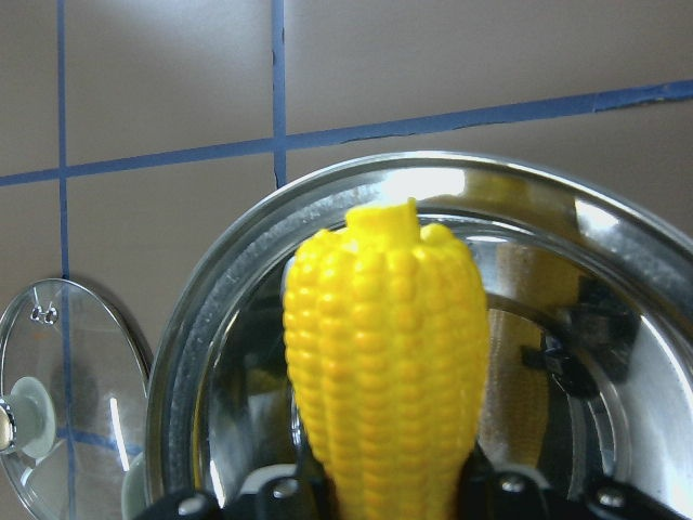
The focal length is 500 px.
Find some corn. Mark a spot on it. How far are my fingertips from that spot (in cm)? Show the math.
Where the fingertips would meet: pixel (386, 442), depth ≈ 16.0 cm
Corn: pixel (383, 358), depth ≈ 12.0 cm
Forward = object depth - fingertip depth = 12.0 - 16.0 = -4.0 cm
Right of the fingertips ≈ -0.4 cm
Down from the fingertips ≈ -3.5 cm
Straight-line distance = √(forward² + right² + down²) = √((-4.0)² + (-0.4)² + (-3.5)²) = 5.3 cm
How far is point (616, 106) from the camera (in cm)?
25.0
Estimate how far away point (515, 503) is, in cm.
11.1
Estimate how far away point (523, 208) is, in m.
0.17
